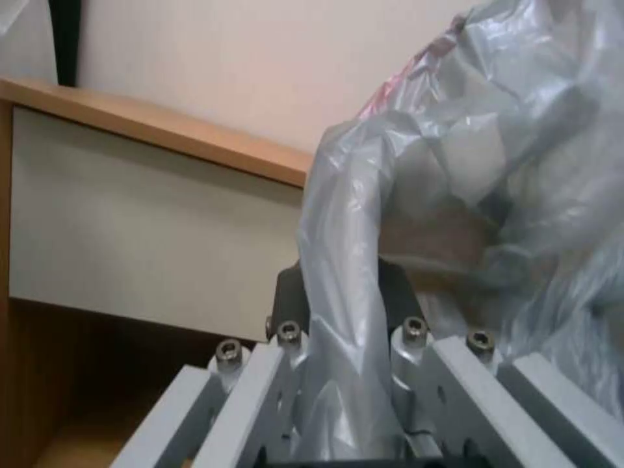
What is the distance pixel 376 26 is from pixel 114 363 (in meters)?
0.710

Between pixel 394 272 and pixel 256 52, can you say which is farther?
pixel 256 52

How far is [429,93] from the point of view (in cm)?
13.4

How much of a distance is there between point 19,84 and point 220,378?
34.1cm

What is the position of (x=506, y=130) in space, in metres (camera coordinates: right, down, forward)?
(0.074, -0.031, 0.118)

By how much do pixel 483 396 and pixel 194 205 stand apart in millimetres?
320

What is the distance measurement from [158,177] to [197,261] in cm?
7.9

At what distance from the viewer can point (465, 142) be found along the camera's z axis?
4.73 inches

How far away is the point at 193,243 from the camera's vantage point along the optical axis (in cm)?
34.8

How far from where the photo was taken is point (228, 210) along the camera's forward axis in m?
0.346

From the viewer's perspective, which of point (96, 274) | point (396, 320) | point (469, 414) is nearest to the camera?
point (469, 414)

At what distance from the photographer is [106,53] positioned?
564mm

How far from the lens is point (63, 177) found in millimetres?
310

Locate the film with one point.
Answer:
(488, 162)

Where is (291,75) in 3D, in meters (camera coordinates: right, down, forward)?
(-0.037, -0.244, 0.623)

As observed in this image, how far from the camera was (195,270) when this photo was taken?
355 millimetres

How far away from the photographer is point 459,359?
0.079 meters

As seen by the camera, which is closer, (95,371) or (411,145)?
(411,145)
